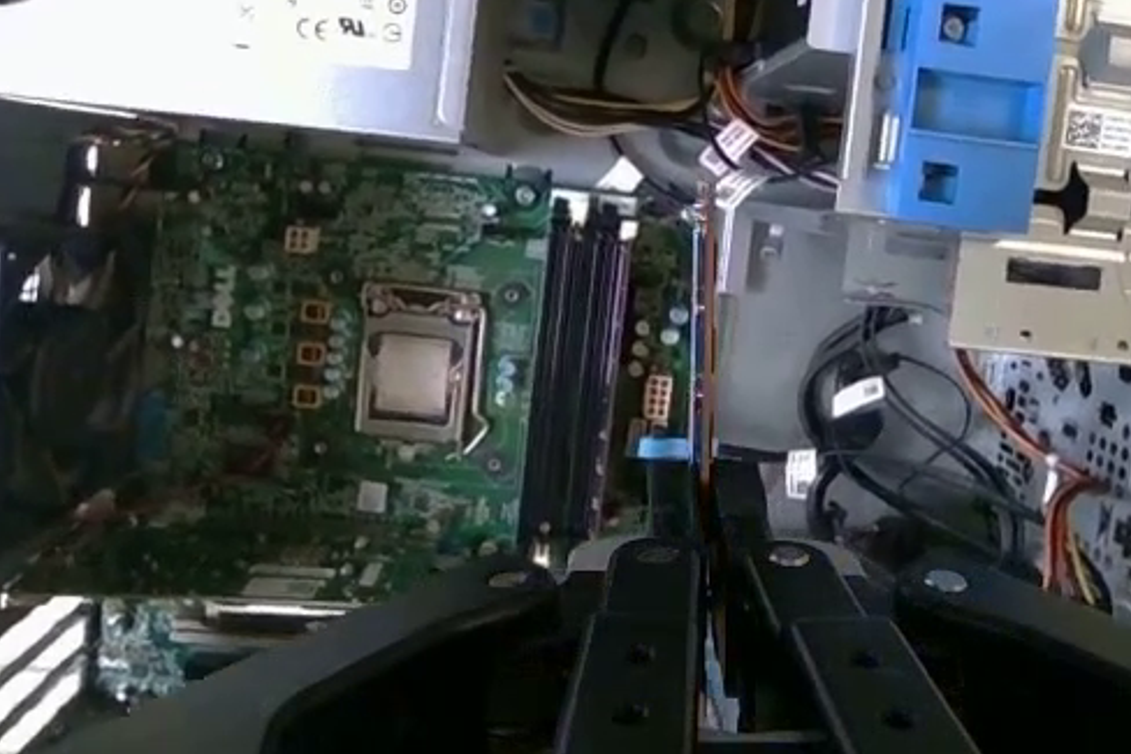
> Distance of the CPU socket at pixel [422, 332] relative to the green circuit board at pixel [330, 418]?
Estimated: 0.056 meters.
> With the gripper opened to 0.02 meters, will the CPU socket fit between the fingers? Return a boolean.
False
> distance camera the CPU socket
The depth is 0.391 meters.
